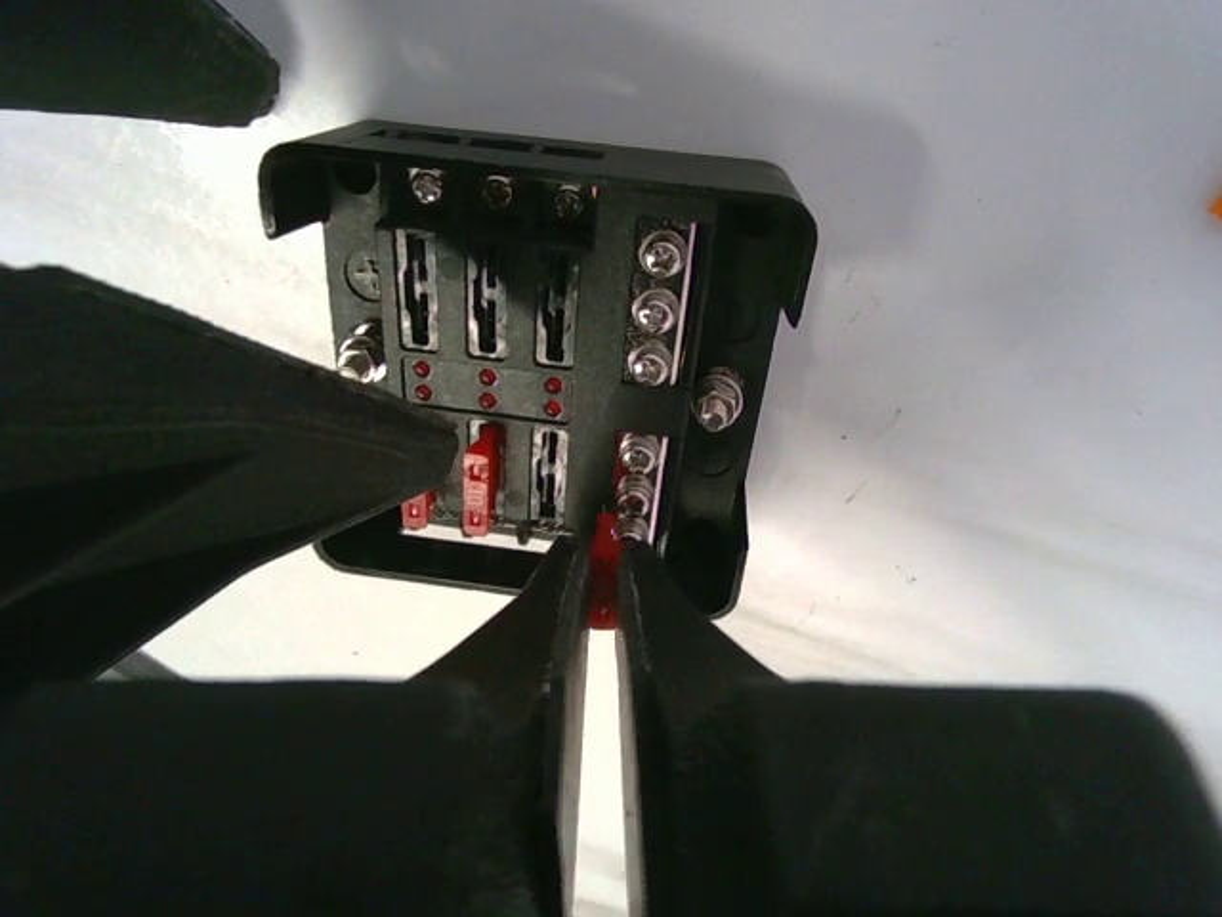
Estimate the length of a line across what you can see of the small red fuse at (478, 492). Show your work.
Physical span ≈ 2.3 cm
Opposite edges: (475, 536), (485, 424)
Span in the image = √((485 - 475)² + (536 - 424)²) = 112 px
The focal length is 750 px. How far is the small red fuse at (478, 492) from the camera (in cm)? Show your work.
Depth = focal length · physical span / span in the image = 750 · 2.3 / 112 = 15.4 cm
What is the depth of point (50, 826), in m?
0.030
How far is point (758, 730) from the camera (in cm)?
3.2
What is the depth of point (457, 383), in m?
0.144
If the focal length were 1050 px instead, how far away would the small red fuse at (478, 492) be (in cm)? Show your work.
Depth = focal length · physical span / span in the image = 1050 · 2.3 / 112 = 21.6 cm
